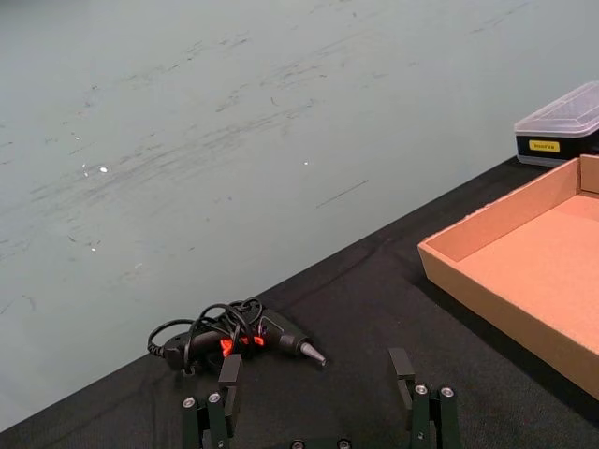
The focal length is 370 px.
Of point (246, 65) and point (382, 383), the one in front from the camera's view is point (382, 383).
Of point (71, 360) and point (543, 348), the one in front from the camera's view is point (543, 348).
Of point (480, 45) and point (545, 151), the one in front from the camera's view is point (545, 151).
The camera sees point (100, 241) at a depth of 631 mm.
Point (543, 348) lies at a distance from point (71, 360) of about 755 mm.
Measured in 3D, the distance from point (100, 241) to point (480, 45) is 812 mm.
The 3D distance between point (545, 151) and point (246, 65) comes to 458 mm.
